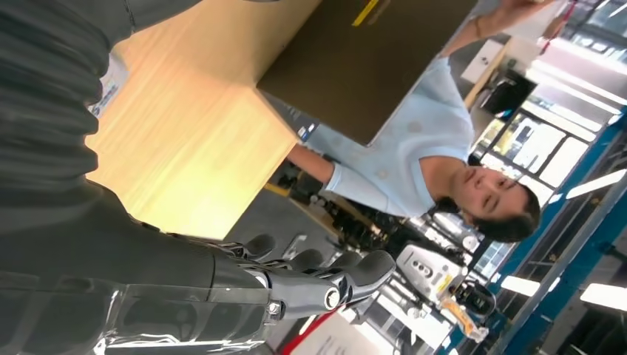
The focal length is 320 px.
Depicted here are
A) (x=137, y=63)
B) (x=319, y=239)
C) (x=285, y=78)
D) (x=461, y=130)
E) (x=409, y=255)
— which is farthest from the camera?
(x=319, y=239)

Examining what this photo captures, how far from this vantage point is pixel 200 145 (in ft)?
1.62

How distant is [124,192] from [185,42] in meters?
0.22

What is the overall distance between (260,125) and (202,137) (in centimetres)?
12.4

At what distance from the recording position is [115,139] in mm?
382

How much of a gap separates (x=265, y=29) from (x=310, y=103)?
0.13 m

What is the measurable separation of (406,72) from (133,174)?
37.8 centimetres

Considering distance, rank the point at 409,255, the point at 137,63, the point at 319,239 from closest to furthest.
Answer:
the point at 137,63, the point at 409,255, the point at 319,239

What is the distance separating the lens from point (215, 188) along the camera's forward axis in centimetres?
59.2

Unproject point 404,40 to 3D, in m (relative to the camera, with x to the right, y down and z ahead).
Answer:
(0.114, -0.175, 0.392)

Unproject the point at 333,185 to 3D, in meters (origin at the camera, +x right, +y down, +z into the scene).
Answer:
(0.065, 0.011, 0.977)

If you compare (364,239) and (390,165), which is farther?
(364,239)

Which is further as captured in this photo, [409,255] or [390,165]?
[409,255]

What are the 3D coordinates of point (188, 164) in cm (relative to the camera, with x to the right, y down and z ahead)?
(-19.4, -2.7, 50.0)

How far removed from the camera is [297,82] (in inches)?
17.95

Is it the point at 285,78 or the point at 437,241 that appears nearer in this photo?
the point at 285,78

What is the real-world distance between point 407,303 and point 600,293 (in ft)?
6.19

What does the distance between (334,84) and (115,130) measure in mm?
274

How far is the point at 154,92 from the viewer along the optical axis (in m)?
0.39

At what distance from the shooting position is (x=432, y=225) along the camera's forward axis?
205.5 centimetres

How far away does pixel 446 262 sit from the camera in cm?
193.3

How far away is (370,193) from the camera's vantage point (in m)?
0.99

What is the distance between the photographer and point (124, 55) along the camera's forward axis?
335mm
